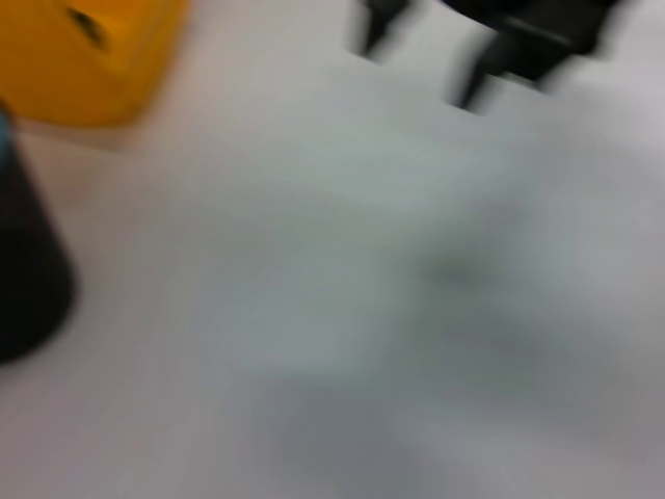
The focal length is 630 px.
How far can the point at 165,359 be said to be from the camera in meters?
0.306

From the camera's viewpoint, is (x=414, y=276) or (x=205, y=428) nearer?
(x=205, y=428)

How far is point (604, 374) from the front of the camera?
32.0cm

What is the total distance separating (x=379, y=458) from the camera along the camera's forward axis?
0.284 m

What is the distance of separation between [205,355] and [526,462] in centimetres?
15.7

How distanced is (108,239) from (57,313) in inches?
2.12

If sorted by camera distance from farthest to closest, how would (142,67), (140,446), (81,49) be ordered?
(142,67) → (81,49) → (140,446)

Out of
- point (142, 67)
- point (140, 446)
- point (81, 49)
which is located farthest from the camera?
point (142, 67)

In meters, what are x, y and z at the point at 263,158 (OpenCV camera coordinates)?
(-0.039, -0.058, 0.392)

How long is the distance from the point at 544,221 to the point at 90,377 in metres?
0.265

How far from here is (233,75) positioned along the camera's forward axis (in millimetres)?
437

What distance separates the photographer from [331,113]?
1.385 ft

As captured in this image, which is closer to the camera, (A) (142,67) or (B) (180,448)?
(B) (180,448)

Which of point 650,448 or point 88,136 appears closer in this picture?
point 650,448

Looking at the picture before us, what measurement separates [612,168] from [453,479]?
24.1 centimetres

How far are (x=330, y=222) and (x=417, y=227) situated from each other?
51 millimetres

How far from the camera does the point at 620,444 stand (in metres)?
0.299

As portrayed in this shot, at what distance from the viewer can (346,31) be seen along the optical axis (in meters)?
0.479

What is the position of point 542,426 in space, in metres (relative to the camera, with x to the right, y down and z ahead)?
(0.102, 0.082, 0.301)

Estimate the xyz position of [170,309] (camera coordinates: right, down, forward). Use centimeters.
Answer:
(-7.9, 2.9, 32.3)

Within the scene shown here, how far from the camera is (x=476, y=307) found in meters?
0.338

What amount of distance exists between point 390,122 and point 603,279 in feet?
0.540

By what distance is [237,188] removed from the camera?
376 millimetres
